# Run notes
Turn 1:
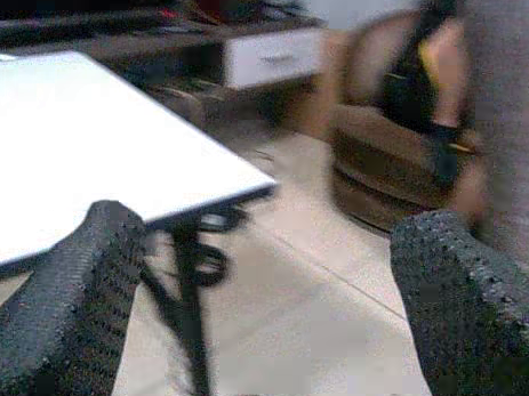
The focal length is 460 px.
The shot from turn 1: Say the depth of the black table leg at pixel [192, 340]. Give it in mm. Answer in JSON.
{"value_mm": 537}

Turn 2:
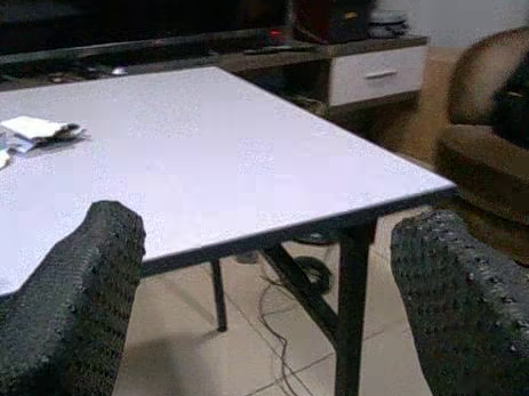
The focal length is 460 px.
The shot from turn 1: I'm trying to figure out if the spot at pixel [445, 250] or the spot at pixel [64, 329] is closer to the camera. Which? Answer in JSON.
{"value": "spot at pixel [64, 329]"}

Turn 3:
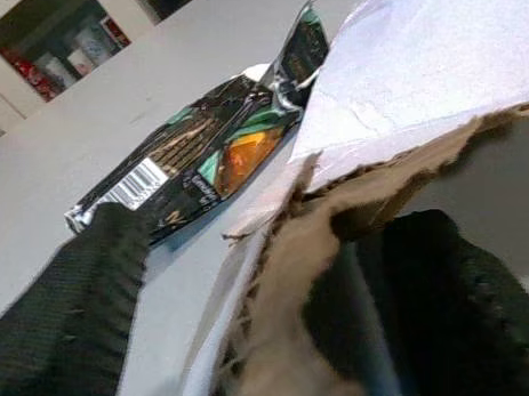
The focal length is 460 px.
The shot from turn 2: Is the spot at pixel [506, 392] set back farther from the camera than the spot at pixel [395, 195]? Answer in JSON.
{"value": false}

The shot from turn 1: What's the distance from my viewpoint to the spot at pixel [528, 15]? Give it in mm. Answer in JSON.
{"value_mm": 445}

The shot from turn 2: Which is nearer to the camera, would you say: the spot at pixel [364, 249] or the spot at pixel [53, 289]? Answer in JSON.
{"value": "spot at pixel [53, 289]"}

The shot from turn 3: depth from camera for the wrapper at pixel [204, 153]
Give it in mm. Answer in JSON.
{"value_mm": 181}

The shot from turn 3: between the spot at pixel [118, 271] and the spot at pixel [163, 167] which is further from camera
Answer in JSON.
{"value": "spot at pixel [163, 167]"}

